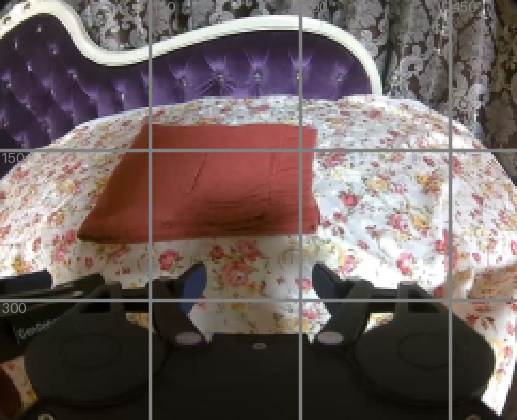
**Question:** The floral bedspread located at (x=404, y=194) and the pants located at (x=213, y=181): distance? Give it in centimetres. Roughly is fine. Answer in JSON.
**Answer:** {"result_cm": 24}

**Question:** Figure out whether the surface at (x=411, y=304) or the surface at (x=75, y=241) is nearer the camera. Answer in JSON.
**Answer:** {"result": "surface at (x=411, y=304)"}

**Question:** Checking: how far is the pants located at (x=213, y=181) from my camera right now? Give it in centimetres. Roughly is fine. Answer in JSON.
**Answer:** {"result_cm": 27}

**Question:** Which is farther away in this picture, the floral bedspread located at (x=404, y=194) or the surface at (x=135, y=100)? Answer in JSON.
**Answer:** {"result": "surface at (x=135, y=100)"}

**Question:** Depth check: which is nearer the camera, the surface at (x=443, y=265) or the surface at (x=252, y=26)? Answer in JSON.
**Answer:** {"result": "surface at (x=443, y=265)"}

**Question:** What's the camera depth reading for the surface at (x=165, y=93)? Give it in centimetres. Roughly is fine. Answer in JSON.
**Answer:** {"result_cm": 53}

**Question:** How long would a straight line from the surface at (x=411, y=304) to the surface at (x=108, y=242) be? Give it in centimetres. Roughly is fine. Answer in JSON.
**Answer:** {"result_cm": 30}

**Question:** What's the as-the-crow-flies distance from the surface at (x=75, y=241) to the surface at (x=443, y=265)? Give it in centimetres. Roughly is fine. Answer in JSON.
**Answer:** {"result_cm": 45}

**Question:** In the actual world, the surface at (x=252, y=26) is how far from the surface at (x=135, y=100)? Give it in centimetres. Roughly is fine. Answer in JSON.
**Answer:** {"result_cm": 36}

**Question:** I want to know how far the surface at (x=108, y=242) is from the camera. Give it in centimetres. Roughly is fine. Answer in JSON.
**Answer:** {"result_cm": 25}

